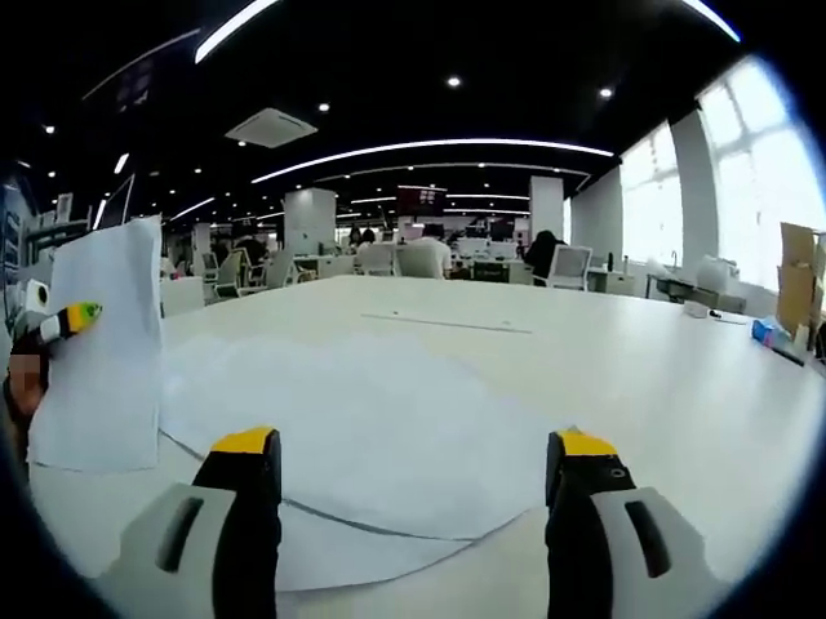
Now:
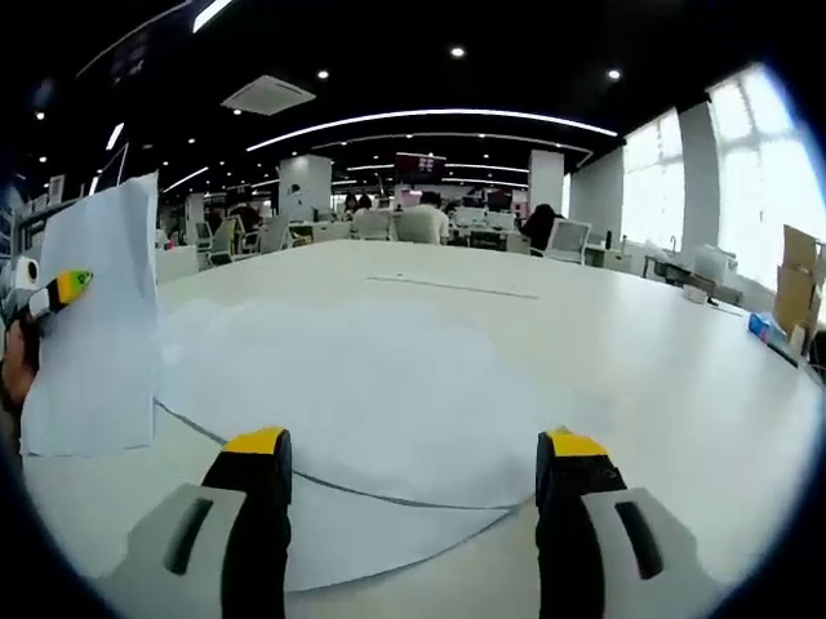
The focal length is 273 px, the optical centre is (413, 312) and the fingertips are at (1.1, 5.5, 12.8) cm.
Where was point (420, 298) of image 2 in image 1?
[414, 338]
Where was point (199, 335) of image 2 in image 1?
[201, 369]
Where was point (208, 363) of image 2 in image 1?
[209, 398]
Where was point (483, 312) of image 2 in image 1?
[476, 350]
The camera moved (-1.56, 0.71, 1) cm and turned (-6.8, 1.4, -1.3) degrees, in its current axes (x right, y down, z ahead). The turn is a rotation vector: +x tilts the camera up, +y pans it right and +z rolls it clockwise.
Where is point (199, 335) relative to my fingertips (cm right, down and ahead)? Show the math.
Same point in image 1: (201, 369)
Lens distortion: too large to triangulate
Estimated depth ≈ 22.4 cm
Right of the camera ≈ -22.9 cm
Down from the camera ≈ 2.5 cm
From the fingertips = (right, down, depth) - fingertips = (-22.9, 2.5, 22.4) - (1.1, 5.5, 12.8) = (-24.0, -3.0, 9.6) cm
If I closed now, would that point be between the fingertips? no
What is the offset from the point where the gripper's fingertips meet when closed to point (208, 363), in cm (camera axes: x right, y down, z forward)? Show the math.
Same point in image 1: (209, 398)
Lens distortion: too large to triangulate
Estimated depth ≈ 18.1 cm
Right of the camera ≈ -17.5 cm
Down from the camera ≈ 4.3 cm
From the fingertips = (right, down, depth) - fingertips = (-17.5, 4.3, 18.1) - (1.1, 5.5, 12.8) = (-18.6, -1.2, 5.3) cm
If I closed now, would that point be between the fingertips? no
